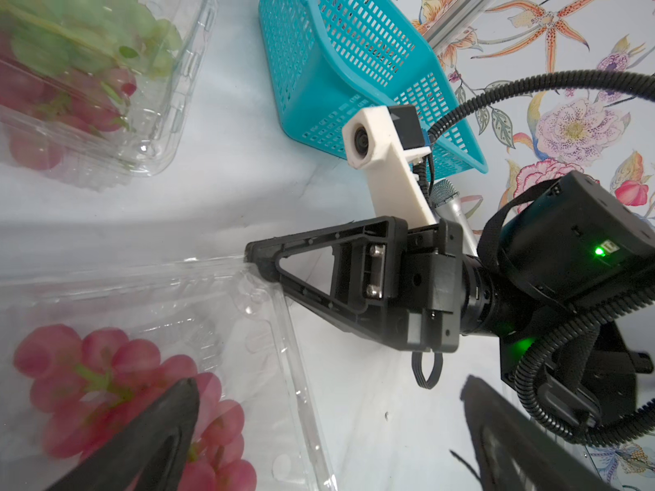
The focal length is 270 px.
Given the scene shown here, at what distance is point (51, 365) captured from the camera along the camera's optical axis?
0.120 metres

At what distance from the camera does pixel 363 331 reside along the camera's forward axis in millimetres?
143

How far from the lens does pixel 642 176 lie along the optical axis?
0.456 meters

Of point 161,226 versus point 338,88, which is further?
point 338,88

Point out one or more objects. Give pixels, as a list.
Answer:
- clear thin plastic clamshell boxes (240, 306)

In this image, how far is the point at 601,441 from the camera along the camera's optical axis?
0.519 feet

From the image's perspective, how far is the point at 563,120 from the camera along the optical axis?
0.510 metres

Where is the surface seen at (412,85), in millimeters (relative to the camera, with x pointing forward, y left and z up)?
(499, -157, 276)

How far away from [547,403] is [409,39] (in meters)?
0.497

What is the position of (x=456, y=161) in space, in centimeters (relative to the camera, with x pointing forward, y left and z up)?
(36.9, -17.5, 10.7)

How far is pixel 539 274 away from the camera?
0.145m

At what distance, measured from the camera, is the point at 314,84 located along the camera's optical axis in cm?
22.8

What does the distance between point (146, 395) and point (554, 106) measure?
2.358 feet

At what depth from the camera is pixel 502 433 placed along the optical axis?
7.6cm

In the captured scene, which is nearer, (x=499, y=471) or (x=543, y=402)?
(x=499, y=471)

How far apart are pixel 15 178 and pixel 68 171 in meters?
0.021

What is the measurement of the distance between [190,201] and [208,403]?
0.124m

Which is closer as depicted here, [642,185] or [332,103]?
[332,103]
